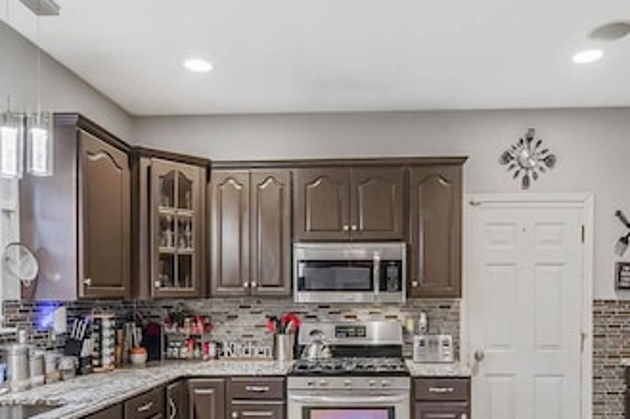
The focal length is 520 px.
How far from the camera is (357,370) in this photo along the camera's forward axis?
3.23 metres

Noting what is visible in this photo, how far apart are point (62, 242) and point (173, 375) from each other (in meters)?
1.00

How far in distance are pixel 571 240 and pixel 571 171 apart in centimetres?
52

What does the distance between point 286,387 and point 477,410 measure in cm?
151

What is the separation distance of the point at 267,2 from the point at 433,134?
1827mm

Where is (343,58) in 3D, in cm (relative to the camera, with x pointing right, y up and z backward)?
(18, 86, -323)

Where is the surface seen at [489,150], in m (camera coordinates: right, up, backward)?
(1.33, 0.43, -3.96)

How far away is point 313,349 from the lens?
3696 millimetres

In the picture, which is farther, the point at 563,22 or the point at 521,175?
the point at 521,175

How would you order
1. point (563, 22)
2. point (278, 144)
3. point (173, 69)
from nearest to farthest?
point (563, 22), point (173, 69), point (278, 144)

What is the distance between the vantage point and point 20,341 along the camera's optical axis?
2.81 m

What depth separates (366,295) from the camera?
3594 millimetres

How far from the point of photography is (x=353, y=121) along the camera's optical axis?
414cm

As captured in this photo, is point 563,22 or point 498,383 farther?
point 498,383

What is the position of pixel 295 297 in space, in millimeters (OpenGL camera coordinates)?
(-127, -641, -3659)

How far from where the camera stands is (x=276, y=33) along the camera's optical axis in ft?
9.69

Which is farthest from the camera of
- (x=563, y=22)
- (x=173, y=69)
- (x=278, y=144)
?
(x=278, y=144)

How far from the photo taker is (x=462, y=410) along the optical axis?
310 centimetres

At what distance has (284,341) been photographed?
3.75 m

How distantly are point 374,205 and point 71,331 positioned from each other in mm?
2124

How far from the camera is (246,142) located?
166 inches

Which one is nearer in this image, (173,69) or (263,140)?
(173,69)

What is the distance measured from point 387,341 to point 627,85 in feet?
7.84
